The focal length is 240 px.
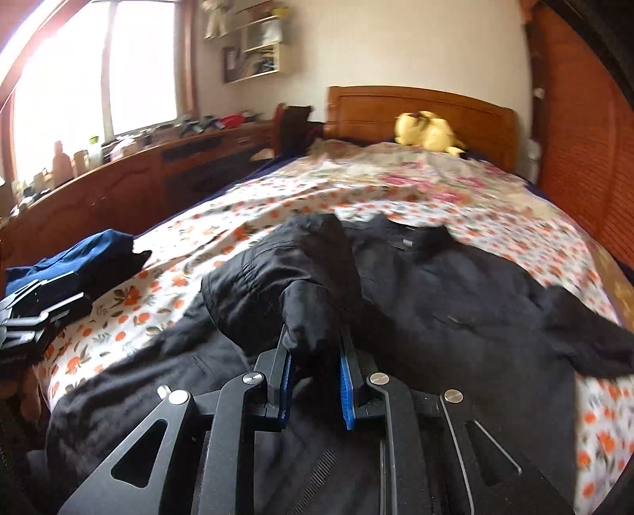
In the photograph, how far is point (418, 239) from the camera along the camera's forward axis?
0.379 m

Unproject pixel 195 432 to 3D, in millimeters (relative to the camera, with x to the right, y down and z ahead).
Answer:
(-38, 52, 58)

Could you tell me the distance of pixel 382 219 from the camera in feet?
1.486

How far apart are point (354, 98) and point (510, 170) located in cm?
119.0

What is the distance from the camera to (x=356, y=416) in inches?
2.51

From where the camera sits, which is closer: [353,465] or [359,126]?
[353,465]

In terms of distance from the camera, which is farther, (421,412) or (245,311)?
(245,311)

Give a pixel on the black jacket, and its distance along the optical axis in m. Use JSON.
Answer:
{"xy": [455, 301], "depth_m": 0.283}

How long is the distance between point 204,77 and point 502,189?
2063 millimetres

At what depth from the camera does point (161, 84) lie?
3.579 feet

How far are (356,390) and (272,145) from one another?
4.063 ft

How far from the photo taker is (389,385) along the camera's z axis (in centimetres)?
7.1

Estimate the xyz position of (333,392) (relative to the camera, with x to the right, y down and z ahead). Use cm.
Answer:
(1.5, 10.0, 17.9)

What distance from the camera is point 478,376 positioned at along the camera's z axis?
18.1cm

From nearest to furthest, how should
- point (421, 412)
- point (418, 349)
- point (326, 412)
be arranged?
point (421, 412)
point (326, 412)
point (418, 349)

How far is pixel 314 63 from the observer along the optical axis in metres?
1.379

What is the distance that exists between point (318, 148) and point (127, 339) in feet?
4.292

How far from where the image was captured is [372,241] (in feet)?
1.351
